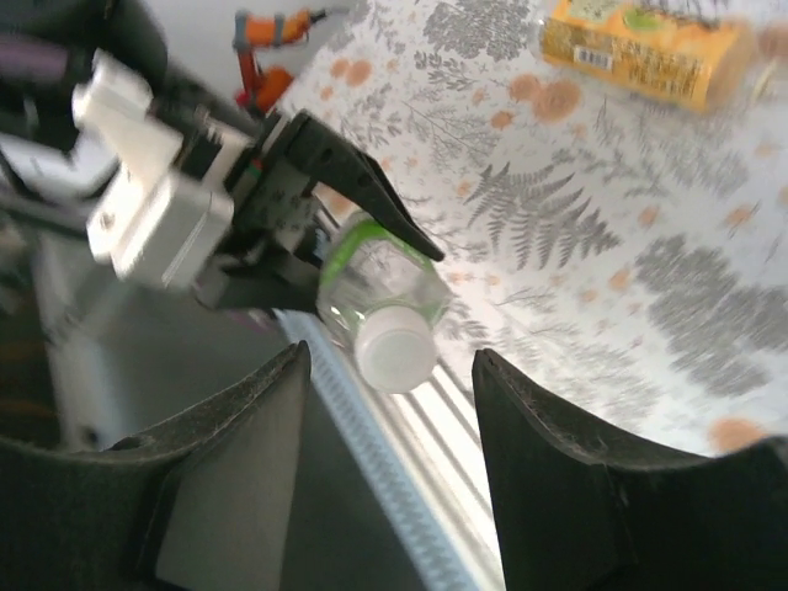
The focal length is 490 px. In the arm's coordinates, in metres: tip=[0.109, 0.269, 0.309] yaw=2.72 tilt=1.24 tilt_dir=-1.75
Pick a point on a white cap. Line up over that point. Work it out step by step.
White cap: pixel (395, 350)
Spot straight below the gripper: (610, 408)
Offset right in the picture ~ -0.020 m
Offset up in the picture ~ 0.008 m
Picture right, in the arm's axes = (cos(yaw), sin(yaw)) = (cos(2.72), sin(2.72)) = (-0.912, 0.409)
Picture up, in the arm's axes = (-sin(yaw), cos(yaw)) = (-0.409, -0.912)
Move = offset right * picture right + offset up * picture up = -0.020 * (-0.912, 0.409) + 0.008 * (-0.409, -0.912) = (0.015, -0.015) m
Target = tip + move = (0.109, 0.269) + (0.015, -0.015) = (0.124, 0.254) m
Length of the move = sqrt(0.015**2 + (-0.015)**2) = 0.021 m
Lined up before the move (within 0.02 m)? 0.021 >= 0.02, so no
